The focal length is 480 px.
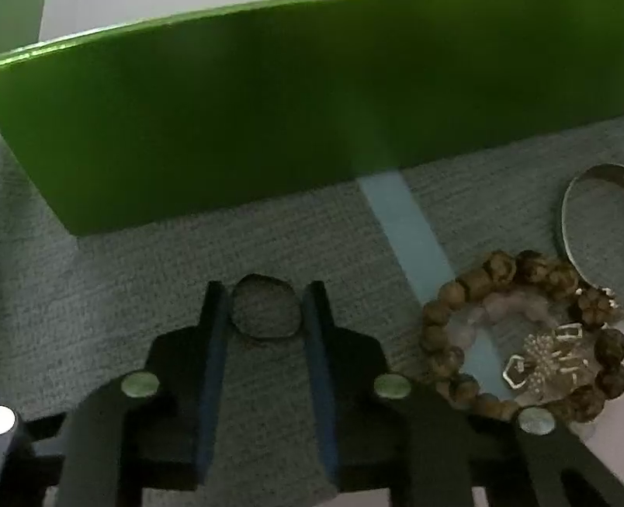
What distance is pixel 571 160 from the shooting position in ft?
0.553

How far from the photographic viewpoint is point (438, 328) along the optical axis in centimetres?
12.8

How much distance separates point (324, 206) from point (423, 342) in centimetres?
5.3

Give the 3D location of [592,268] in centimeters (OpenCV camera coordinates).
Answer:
(9.9, 0.9, 14.9)

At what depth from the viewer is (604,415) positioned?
127 mm

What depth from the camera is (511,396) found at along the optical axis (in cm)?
12.9

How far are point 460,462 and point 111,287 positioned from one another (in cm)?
10.6

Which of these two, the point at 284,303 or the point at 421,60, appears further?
the point at 284,303

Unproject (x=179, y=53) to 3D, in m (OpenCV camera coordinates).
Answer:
(-0.026, -0.039, 0.086)

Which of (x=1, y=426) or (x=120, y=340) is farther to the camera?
(x=120, y=340)

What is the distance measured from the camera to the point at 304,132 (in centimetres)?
12.3

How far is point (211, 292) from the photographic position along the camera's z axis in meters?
0.116

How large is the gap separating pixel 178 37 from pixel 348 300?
0.281 feet

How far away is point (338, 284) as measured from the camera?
140mm

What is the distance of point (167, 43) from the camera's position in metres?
0.083

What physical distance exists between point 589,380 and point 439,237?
0.066 m

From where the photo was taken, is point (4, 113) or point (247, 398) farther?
point (247, 398)
